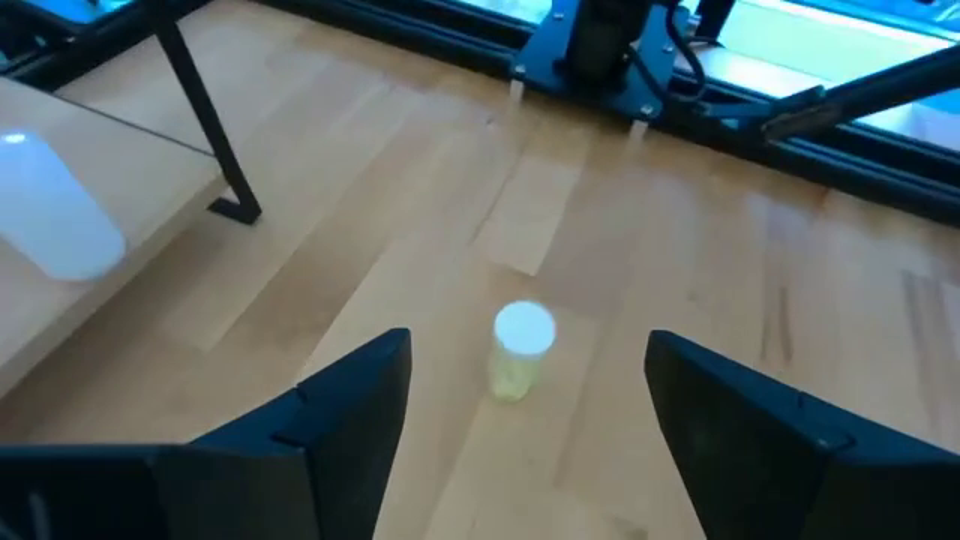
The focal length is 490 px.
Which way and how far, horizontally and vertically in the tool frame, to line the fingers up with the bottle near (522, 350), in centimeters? 0.6 right, 4.5 down
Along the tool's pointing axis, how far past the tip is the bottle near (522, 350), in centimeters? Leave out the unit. 8.5
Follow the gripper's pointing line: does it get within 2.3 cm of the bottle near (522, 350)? nope
